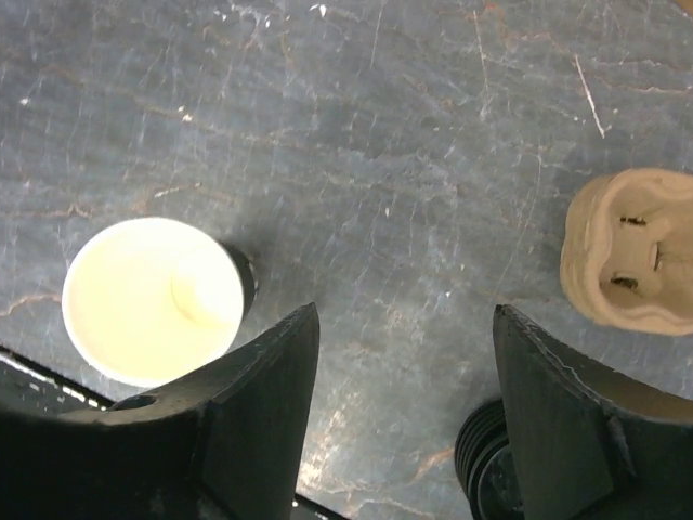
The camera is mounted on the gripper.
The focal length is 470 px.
Prompt: The brown pulp cup carrier — how far ahead of the fingertips along the approach axis? Tell me briefly.
Response: It's 127 millimeters.

Prompt: Should the jaws be shifted right to match up with the brown pulp cup carrier?
Response: Yes

